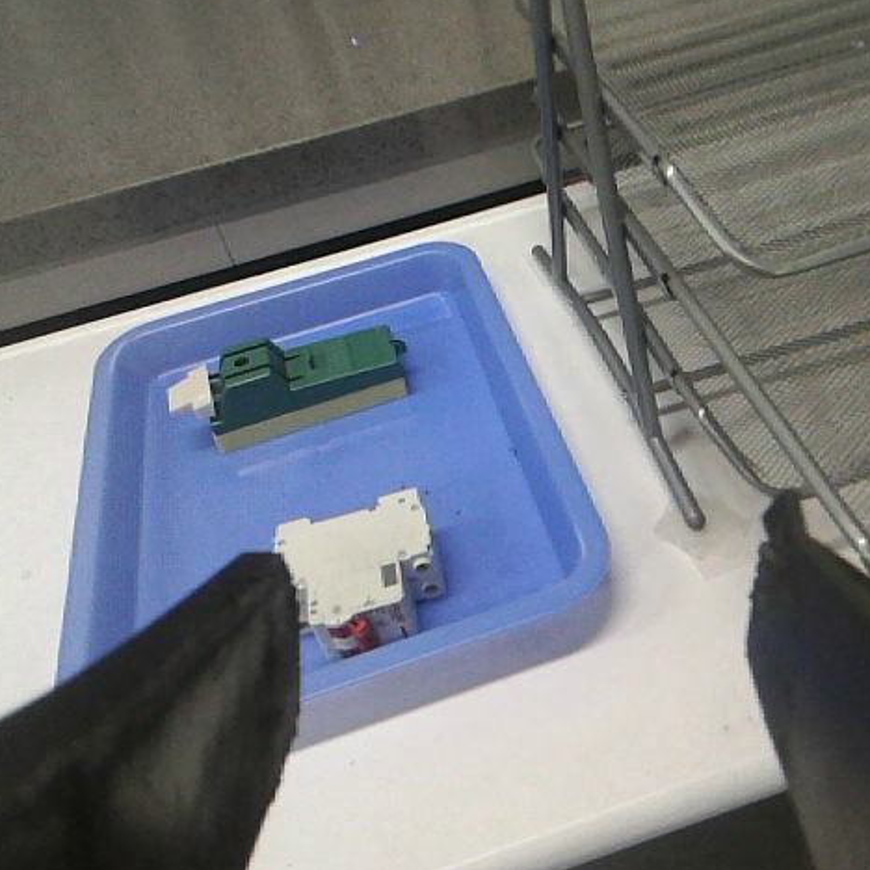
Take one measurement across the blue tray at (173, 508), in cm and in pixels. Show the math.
Real size ≈ 26.0 cm
Opposite edges: (68, 578), (559, 435)
Size in pixels = √((559 − 68)² + (578 − 435)²) = 511 px
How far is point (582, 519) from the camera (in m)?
0.436
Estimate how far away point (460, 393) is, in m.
0.558
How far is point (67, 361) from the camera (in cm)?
65.2
